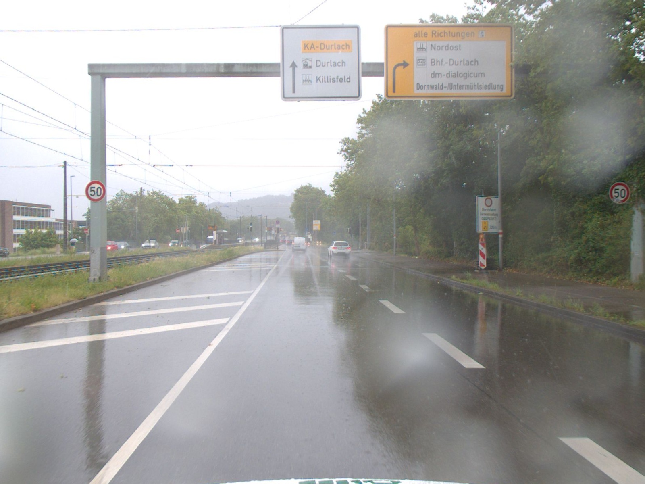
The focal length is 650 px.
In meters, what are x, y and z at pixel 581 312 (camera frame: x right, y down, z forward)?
(5.43, 1.41, 13.68)

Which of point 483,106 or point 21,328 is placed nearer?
point 21,328

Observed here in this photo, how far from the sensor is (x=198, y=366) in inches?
312

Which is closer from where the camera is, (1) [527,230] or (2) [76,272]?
(2) [76,272]

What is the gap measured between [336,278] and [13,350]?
431 inches

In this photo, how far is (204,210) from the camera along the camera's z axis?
1908cm

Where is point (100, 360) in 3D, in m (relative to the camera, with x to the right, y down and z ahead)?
(-6.32, 3.23, 18.53)

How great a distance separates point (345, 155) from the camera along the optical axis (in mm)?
18618

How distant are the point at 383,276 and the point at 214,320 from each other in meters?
7.43

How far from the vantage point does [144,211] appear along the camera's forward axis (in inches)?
745

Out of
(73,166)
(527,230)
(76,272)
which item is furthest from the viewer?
(527,230)

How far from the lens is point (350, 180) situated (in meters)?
18.6

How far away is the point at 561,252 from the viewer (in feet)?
79.9

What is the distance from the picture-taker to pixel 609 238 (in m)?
21.5

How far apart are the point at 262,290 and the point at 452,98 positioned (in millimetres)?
7475

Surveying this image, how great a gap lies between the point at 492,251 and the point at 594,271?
12.6 m

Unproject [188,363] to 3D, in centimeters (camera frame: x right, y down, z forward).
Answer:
(-167, 144, 807)

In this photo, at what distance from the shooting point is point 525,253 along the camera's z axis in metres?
28.8

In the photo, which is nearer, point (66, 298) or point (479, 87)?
point (66, 298)

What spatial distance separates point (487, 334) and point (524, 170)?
722 centimetres

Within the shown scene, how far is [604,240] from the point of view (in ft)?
70.6

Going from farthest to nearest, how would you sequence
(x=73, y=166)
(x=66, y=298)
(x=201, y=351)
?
(x=73, y=166), (x=66, y=298), (x=201, y=351)

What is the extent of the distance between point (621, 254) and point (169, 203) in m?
13.9
